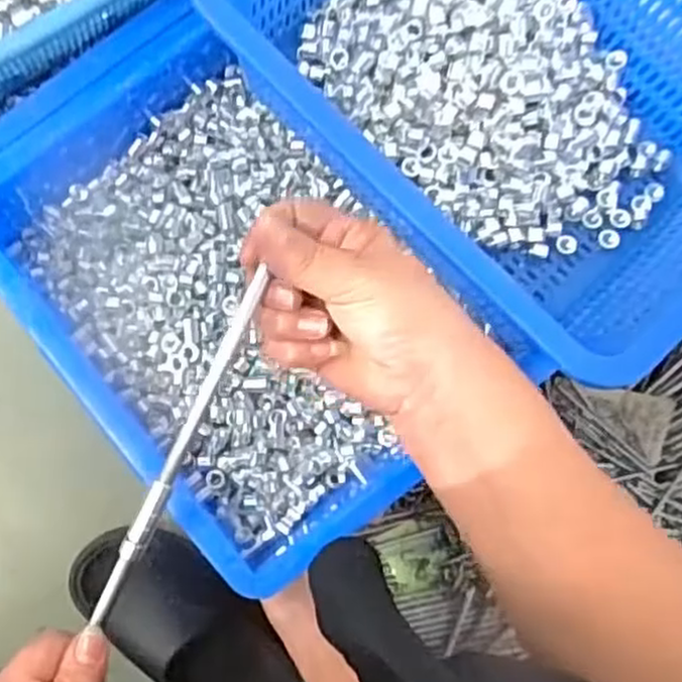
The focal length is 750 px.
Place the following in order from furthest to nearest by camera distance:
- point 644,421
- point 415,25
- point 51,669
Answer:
point 644,421, point 415,25, point 51,669

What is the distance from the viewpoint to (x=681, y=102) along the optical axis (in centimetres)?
51.3

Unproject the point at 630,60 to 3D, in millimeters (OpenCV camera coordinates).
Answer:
(172, -170, 518)

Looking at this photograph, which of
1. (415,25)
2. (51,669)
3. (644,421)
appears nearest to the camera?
(51,669)

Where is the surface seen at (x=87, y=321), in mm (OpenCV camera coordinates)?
(-168, -13, 478)

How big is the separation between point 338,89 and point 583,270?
0.19 metres

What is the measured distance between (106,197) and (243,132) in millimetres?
102

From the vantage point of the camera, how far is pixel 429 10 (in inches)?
18.81

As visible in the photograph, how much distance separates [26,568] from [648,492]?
0.56 meters

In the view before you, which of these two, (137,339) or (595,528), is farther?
(137,339)

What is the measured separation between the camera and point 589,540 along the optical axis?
349 mm

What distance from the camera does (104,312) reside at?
19.12 inches

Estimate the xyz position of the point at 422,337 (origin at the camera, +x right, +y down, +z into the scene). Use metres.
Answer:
(0.034, 0.000, 0.351)

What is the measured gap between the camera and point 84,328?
0.47 m

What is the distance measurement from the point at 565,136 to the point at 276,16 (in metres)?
0.19

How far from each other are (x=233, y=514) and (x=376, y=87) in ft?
0.90

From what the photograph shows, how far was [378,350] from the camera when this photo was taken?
0.36 m

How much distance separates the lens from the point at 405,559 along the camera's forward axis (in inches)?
24.35

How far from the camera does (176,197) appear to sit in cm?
52.0

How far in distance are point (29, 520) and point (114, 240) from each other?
34.3 centimetres

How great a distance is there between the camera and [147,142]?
0.51 m

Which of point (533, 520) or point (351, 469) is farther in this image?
point (351, 469)

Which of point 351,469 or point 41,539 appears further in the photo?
point 41,539
